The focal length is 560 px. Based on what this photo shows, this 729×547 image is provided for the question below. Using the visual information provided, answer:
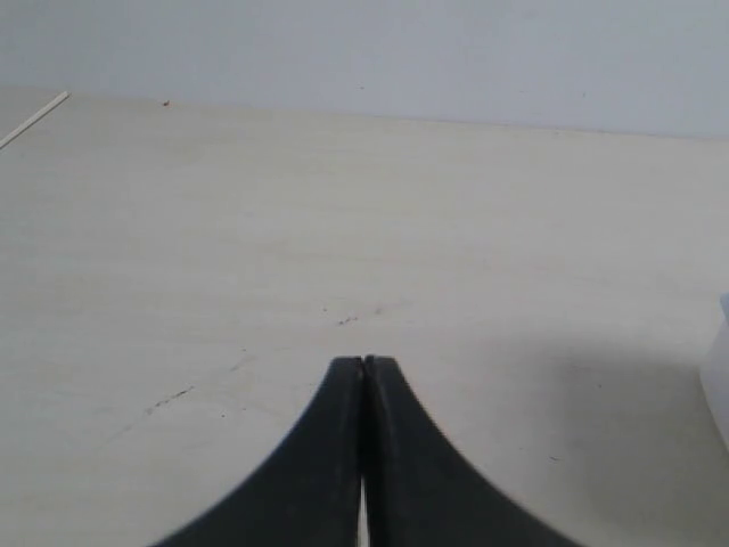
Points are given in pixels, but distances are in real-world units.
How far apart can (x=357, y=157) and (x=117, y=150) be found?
0.24 m

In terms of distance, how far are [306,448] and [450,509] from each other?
0.02 meters

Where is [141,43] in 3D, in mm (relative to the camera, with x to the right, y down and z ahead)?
(-241, -223, 618)

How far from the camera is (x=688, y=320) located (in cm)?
39.9

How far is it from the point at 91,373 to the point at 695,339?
0.39 meters

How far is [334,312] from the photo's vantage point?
1.270 ft

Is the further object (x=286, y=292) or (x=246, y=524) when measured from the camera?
(x=286, y=292)

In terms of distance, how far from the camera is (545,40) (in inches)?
23.47

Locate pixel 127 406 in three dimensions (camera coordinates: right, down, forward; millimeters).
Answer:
(-132, 88, 316)

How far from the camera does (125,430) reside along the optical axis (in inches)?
11.97

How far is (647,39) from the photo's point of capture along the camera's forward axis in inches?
23.35

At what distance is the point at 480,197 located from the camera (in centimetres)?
52.5

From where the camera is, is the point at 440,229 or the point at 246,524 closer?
the point at 246,524

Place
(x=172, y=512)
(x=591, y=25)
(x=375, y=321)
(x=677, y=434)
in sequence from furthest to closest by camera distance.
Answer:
(x=591, y=25) → (x=375, y=321) → (x=677, y=434) → (x=172, y=512)

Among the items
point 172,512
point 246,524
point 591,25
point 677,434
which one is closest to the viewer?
point 246,524

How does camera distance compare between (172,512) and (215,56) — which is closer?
(172,512)

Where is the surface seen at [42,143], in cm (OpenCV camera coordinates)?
(-31.9, -10.5, 56.6)

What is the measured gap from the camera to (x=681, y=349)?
37.5 centimetres

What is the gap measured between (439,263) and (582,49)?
0.33 metres

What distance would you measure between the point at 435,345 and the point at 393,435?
28.7 cm

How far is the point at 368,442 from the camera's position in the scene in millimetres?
96

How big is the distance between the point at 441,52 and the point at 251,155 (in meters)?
0.23

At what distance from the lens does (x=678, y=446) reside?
314 millimetres
